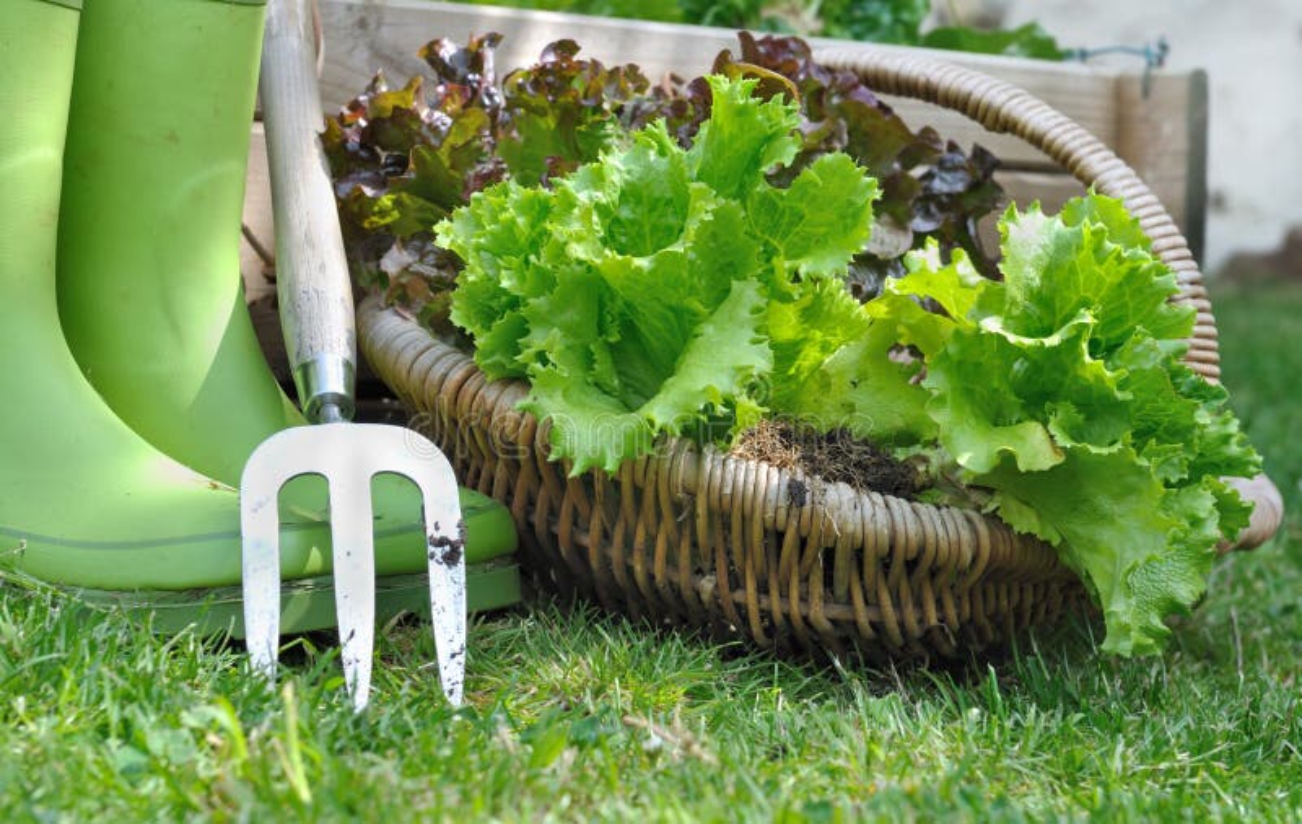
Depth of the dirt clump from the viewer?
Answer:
roughly 0.896 meters
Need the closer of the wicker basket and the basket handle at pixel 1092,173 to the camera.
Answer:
the wicker basket
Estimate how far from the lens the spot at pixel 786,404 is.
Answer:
roughly 0.929 meters
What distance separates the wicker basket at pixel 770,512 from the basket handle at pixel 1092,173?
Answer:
roughly 0.342 meters
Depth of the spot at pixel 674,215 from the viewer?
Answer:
roughly 0.888 meters
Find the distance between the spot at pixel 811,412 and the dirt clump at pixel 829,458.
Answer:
roughly 0.039 meters
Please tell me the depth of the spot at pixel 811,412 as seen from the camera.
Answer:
roughly 0.928 meters
